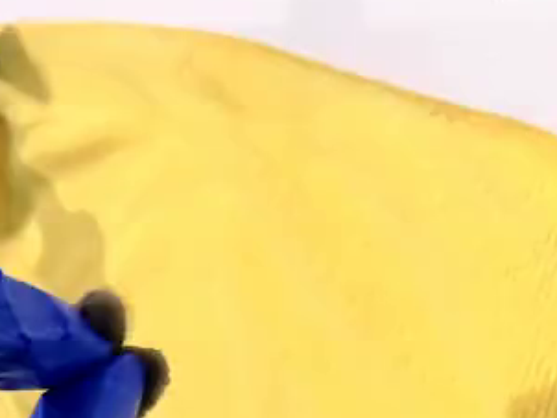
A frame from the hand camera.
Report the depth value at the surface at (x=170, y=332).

12.0 inches

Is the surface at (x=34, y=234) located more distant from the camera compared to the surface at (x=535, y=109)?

yes

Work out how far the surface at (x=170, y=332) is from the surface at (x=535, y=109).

5.8 inches

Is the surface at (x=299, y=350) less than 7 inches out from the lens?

no

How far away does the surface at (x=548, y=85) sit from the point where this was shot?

9.2 inches

